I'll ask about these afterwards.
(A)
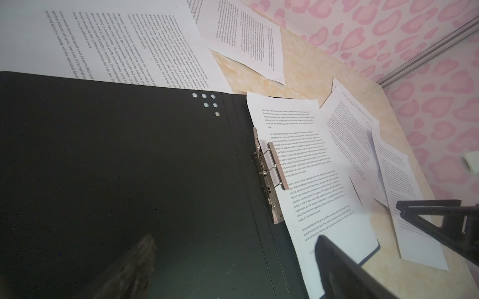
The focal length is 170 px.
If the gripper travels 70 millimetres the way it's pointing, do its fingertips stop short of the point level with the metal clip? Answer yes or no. yes
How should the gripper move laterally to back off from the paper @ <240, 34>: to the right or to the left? left
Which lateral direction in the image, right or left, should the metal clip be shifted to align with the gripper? left
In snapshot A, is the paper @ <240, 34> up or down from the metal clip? up
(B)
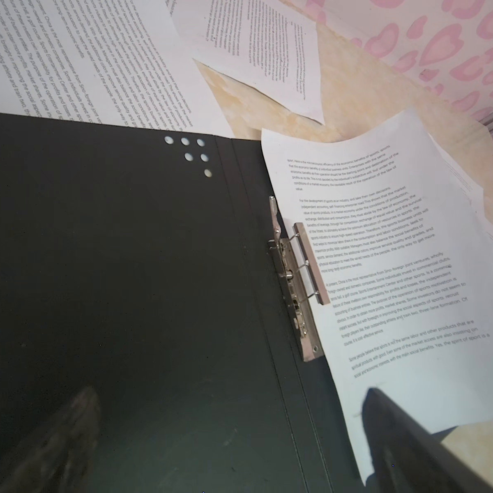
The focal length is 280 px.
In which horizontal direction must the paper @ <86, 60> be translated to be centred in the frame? right
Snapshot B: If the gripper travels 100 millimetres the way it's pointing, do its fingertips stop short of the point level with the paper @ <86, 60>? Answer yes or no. yes
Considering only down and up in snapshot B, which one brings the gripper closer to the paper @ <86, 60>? up
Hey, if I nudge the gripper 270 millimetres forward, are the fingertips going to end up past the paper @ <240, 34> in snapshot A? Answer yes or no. no
